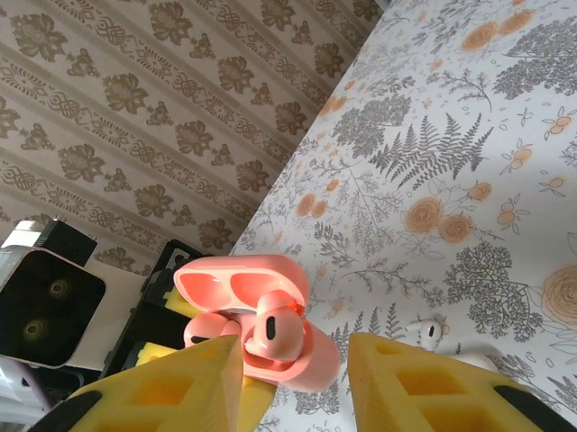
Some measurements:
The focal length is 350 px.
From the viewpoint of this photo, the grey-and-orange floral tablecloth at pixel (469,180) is 32.7 centimetres away.
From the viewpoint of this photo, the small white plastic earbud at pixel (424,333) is 27.5 centimetres away.
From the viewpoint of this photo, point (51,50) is 54.1 centimetres away.
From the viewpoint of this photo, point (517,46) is 36.0 centimetres away.
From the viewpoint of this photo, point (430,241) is 32.9 centimetres away.
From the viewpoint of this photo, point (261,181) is 73.4 centimetres away.
